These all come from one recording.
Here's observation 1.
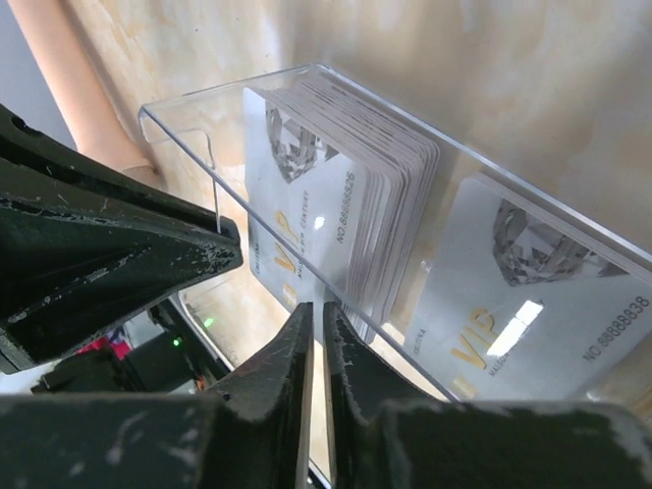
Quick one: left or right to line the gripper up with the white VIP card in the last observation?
right

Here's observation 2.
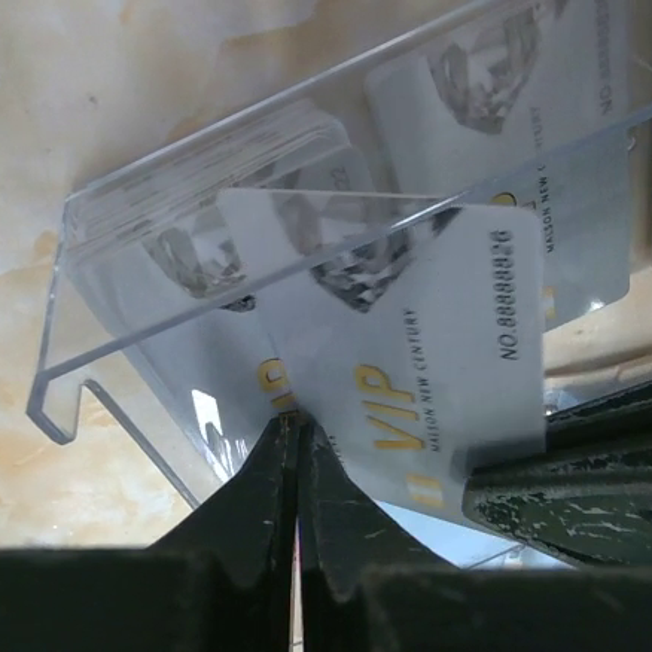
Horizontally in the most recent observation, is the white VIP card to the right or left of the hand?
right

